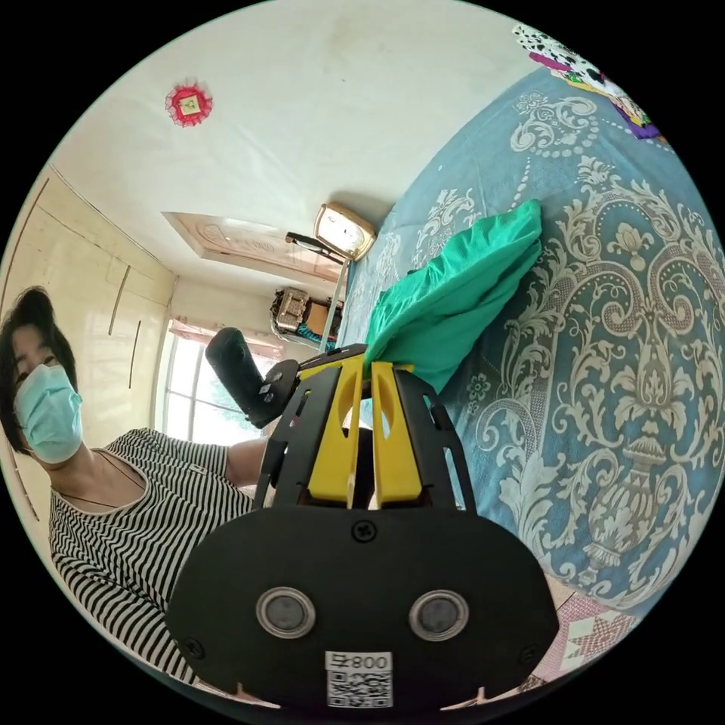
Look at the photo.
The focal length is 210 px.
**Question:** For this photo, is the point at 213,305 or the point at 549,354 closer to the camera?
**Answer:** The point at 549,354.

**Question:** For this photo, is the point at 436,185 or the point at 507,473 closer to the camera?
**Answer:** The point at 507,473.

**Question:** For this photo, is the point at 346,221 or the point at 275,238 closer to the camera?
**Answer:** The point at 346,221.

**Question:** Is the gap between the camera and the point at 553,381 smaller than 100mm? (yes/no)
**Answer:** No.

